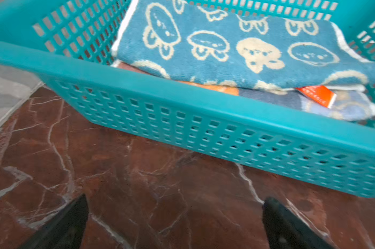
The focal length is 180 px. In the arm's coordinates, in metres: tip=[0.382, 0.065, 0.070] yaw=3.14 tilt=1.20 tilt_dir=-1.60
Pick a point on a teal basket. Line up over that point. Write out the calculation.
Teal basket: at (140, 90)
Where the gripper would land: (168, 232)
Offset right in the image ≈ -0.017 m
Offset up in the image ≈ 0.035 m
Image right, in the arm's axes = (cos(yaw), sin(yaw)) = (cos(3.14), sin(3.14)) = (-1.000, 0.002)
Image up, in the arm's axes = (-sin(yaw), cos(yaw)) = (-0.002, -1.000)
Move = offset right · image right + offset up · image up = -0.017 · (-1.000, 0.002) + 0.035 · (-0.002, -1.000) = (0.017, -0.035) m
New position = tip + move = (0.382, 0.065) + (0.017, -0.035) = (0.399, 0.030) m
Length of the move = √(0.017² + (-0.035)²) = 0.039 m
Lined up before moving (within 0.02 m)? 0.039 ≥ 0.02, so no
